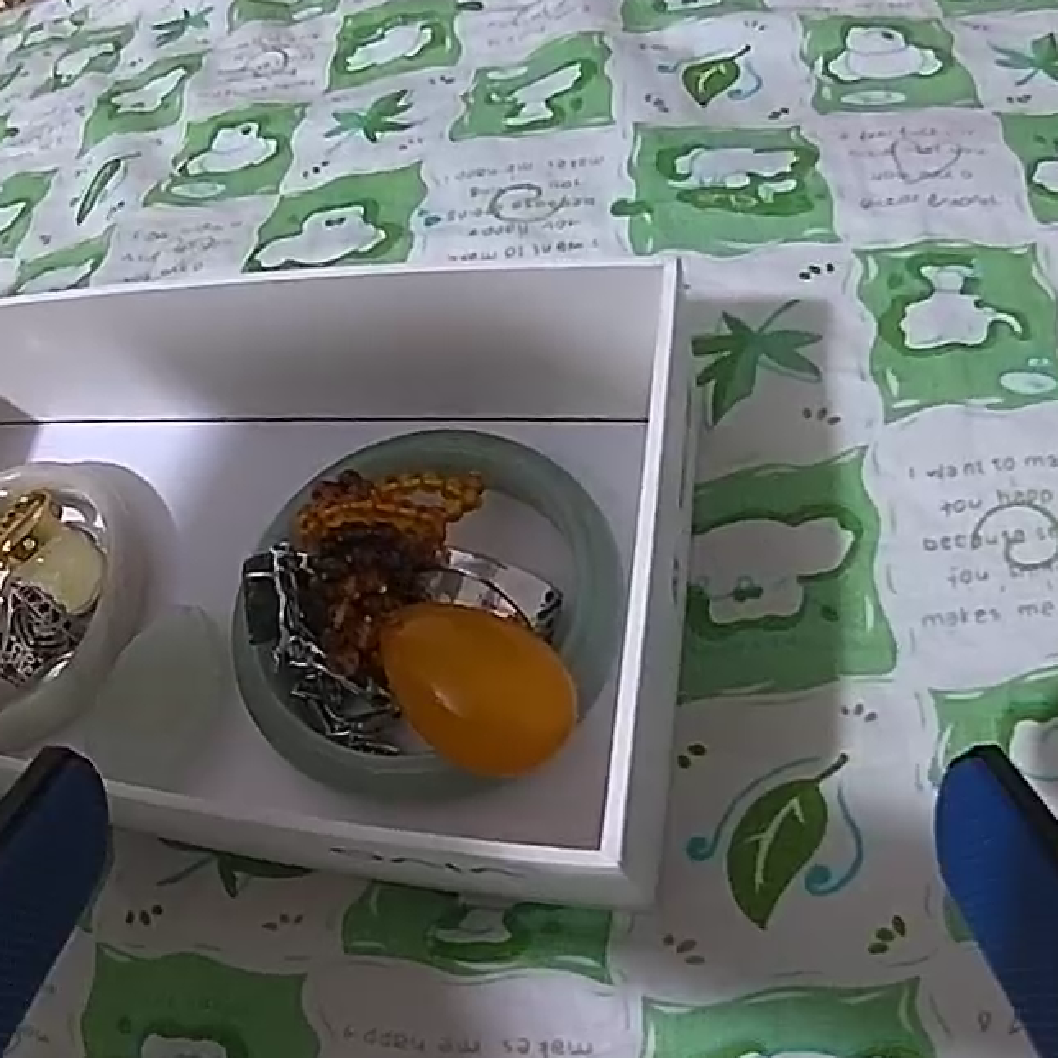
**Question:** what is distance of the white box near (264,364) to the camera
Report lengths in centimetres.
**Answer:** 19.6 centimetres

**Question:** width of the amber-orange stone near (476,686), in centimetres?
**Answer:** 3.4 centimetres

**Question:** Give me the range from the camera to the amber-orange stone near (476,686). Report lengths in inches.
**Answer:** 6.0 inches

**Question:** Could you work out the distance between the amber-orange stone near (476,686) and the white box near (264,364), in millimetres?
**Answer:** 83 millimetres

